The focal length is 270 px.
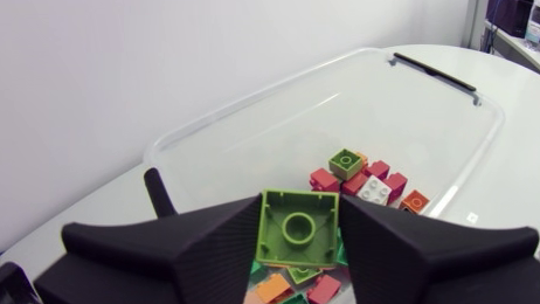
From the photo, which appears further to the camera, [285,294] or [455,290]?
[285,294]

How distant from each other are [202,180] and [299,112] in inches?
4.72

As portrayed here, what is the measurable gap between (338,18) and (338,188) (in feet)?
1.536

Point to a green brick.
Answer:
[297, 228]

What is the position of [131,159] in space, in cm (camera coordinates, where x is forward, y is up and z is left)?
(46.1, -1.9, 26.7)

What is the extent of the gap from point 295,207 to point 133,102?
0.407m

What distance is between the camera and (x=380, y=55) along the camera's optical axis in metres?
0.275

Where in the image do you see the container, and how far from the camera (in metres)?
(219, 133), 0.234 metres

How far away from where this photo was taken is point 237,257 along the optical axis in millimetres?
75

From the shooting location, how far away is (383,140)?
35.1 centimetres

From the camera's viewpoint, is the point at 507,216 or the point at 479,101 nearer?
the point at 479,101

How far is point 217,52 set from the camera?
46.0cm

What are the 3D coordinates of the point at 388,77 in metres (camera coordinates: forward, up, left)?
(0.281, 0.087, -0.139)

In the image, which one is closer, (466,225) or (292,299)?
(292,299)

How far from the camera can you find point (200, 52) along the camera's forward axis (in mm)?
439

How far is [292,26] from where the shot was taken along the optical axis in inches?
20.53

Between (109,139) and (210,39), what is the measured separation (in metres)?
0.258

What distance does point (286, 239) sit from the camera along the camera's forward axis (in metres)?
0.098

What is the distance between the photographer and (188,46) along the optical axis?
41.9 centimetres
